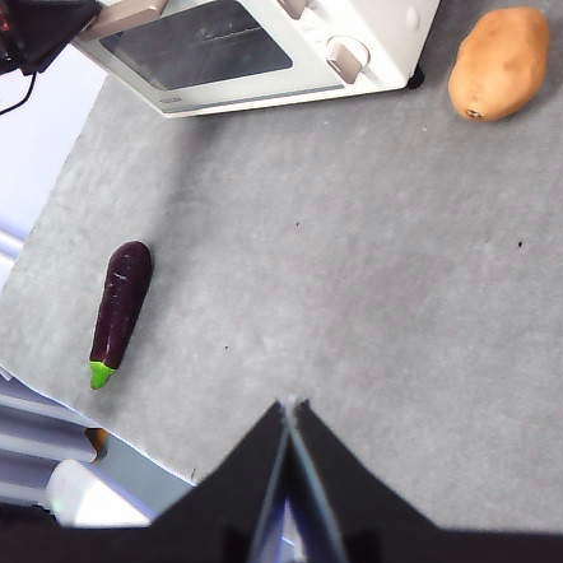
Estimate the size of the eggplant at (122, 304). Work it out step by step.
Real size ≈ 16.4 cm
Edge pixels: (105, 383), (136, 241)
Apparent size = √((136 − 105)² + (383 − 241)²) = 145 px
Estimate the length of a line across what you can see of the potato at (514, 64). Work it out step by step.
Real size ≈ 6.3 cm
Edge pixels: (457, 59), (546, 68)
Apparent size = √((546 − 457)² + (68 − 59)²) = 89 px
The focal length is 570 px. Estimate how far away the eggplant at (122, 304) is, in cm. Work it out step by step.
Distance from the camera = focal length × real size / apparent size = 570 × 16.4 / 145 = 64.5 cm
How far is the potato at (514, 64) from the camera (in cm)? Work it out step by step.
Distance from the camera = focal length × real size / apparent size = 570 × 6.3 / 89 = 40.3 cm
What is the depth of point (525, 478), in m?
0.349
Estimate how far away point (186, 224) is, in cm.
66.6
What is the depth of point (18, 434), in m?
1.630
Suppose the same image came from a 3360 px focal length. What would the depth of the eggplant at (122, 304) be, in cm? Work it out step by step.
Distance from the camera = focal length × real size / apparent size = 3360 × 16.4 / 145 = 380.0 cm
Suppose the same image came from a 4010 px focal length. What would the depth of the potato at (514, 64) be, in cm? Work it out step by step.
Distance from the camera = focal length × real size / apparent size = 4010 × 6.3 / 89 = 283.9 cm
